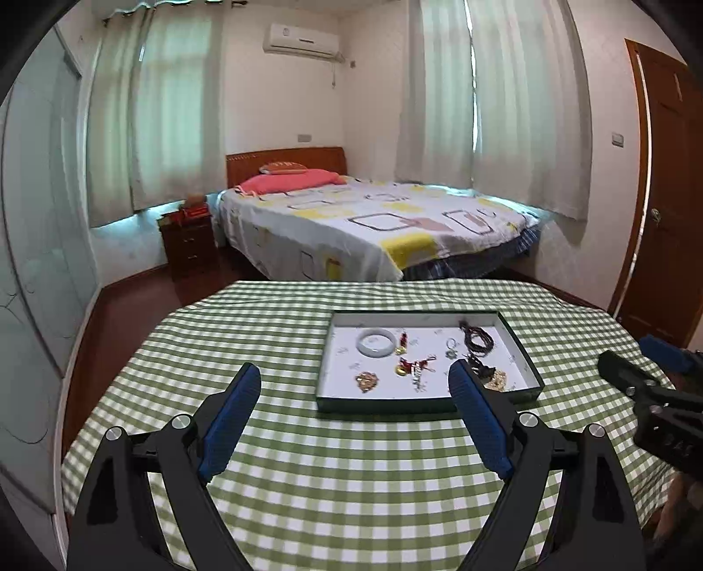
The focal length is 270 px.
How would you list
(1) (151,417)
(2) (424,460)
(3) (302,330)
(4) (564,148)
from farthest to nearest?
1. (4) (564,148)
2. (3) (302,330)
3. (1) (151,417)
4. (2) (424,460)

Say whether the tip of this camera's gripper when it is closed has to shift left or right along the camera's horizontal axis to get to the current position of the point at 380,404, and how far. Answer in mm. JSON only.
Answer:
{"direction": "right", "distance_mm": 33}

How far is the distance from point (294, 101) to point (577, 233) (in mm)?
2885

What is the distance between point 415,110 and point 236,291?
2.141 metres

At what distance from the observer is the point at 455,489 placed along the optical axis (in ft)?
0.746

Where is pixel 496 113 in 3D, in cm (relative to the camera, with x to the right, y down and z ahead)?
(99.8, -126.1, 138.2)

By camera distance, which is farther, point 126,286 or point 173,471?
point 126,286

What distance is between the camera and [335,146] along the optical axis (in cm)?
281.8

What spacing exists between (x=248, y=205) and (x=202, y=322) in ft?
4.183

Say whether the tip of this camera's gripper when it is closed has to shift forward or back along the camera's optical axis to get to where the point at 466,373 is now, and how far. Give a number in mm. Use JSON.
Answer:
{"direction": "back", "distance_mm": 30}

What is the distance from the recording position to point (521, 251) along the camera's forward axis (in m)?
1.418

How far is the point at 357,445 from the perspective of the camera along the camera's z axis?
0.961 ft

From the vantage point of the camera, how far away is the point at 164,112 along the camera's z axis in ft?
4.856

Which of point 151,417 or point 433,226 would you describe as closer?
point 151,417

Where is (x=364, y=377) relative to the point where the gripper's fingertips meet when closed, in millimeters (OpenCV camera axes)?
(15, 90, 257)

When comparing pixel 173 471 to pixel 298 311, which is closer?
pixel 173 471

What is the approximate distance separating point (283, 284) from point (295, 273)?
451 millimetres

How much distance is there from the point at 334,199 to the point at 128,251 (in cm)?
195.7

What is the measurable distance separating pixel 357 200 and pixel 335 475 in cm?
140.1

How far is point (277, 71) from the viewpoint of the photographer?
2019 mm

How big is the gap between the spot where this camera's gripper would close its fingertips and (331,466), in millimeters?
217

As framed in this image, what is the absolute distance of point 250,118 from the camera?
2114mm

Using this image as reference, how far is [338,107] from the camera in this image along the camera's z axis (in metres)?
2.638

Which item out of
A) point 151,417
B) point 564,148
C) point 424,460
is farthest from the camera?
point 564,148

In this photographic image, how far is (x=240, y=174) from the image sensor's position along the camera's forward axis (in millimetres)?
2211

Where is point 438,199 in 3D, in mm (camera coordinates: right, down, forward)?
(530, -597, 1579)

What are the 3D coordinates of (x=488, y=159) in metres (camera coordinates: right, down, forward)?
(0.963, -0.963, 1.593)
